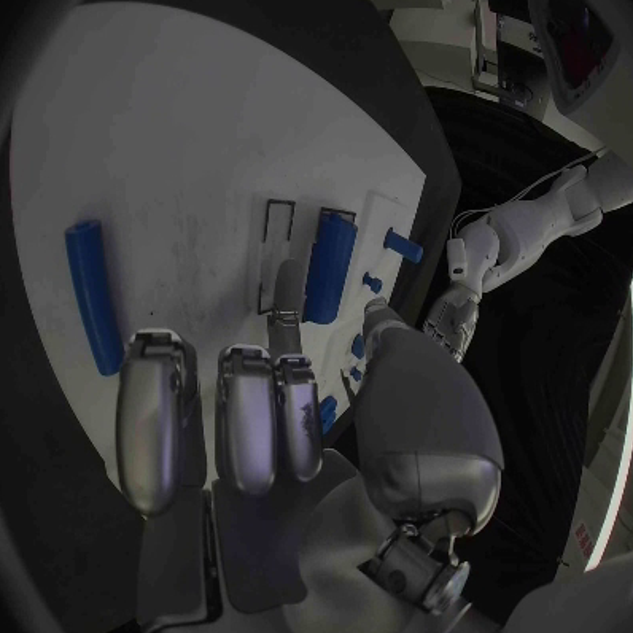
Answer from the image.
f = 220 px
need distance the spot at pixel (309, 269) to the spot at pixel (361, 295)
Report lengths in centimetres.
Around 12.0 centimetres.

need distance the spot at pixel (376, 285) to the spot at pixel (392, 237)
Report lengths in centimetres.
Around 5.1 centimetres.

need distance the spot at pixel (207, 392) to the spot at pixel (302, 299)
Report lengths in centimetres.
Around 8.5 centimetres.

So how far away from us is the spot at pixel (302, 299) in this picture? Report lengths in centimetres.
Close to 15.2 centimetres.

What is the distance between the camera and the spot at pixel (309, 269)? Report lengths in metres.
Depth: 0.143 metres.

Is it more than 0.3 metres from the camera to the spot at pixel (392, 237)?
No

